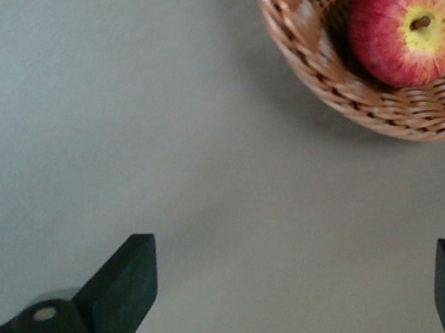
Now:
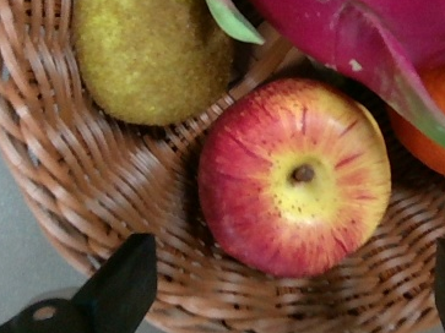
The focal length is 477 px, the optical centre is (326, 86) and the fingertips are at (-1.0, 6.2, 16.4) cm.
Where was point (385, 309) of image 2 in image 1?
out of view
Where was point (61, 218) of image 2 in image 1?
[281, 23]
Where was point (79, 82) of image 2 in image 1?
out of view
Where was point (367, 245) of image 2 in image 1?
[436, 87]
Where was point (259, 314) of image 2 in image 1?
[375, 104]
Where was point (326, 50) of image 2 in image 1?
out of view
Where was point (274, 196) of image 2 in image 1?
[403, 32]
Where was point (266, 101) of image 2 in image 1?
out of view
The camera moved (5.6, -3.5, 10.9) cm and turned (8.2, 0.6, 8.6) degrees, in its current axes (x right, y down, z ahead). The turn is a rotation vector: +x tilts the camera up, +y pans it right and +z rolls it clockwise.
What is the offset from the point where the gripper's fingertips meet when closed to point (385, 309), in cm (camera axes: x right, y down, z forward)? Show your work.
In image 1: out of view, so can't triangulate
Depth by eye ≈ 18.7 cm
Right of the camera = (x - centre x) · depth / focal length = (385 - 326) · 18.7 / 477 = 2.3 cm
Down from the camera = (y - centre y) · depth / focal length = (309 - 86) · 18.7 / 477 = 8.7 cm
Offset = (right, down, depth) - fingertips = (2.3, 8.7, 18.7) - (-1.0, 6.2, 16.4) = (3.3, 2.5, 2.3) cm
Between the fingers? no
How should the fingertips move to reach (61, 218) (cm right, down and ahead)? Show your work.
In image 1: (281, 23)
Lens distortion: small
Corrected for the turn = (281, 23) rotated by (-8.2, -0.6, -8.6) degrees = (273, 99)
Shift in x = 273 - 61 = 212 px
Pixels from centre = 273 - 326 = -53 px
Depth = (focal length · move right - pixels from centre · move ahead) / shift = (477 · 5.6 - (-53) · 10.9) / 212 = (2671.2 - (-577.7)) / 212 = 3248.9 / 212 = 15.3 cm
Right of the camera = (x - centre x) · depth / focal length = (61 - 326) · 15.3 / 477 = -8.5 cm
Down from the camera = (y - centre y) · depth / focal length = (218 - 86) · 15.3 / 477 = 4.2 cm
Offset = (right, down, depth) - fingertips = (-8.5, 4.2, 15.3) - (-1.0, 6.2, 16.4) = (-7.5, -2.0, -1.1) cm
Between the fingers? no
